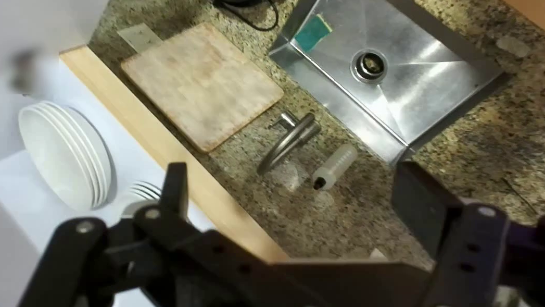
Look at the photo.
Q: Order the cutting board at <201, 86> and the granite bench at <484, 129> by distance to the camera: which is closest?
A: I'd say the granite bench.
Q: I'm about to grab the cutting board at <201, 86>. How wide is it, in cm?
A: About 37.6 cm.
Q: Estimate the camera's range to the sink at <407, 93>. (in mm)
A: 1143 mm, roughly.
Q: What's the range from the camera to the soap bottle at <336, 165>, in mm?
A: I'd say 1088 mm.
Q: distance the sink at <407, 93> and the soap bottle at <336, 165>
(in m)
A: About 0.316 m.
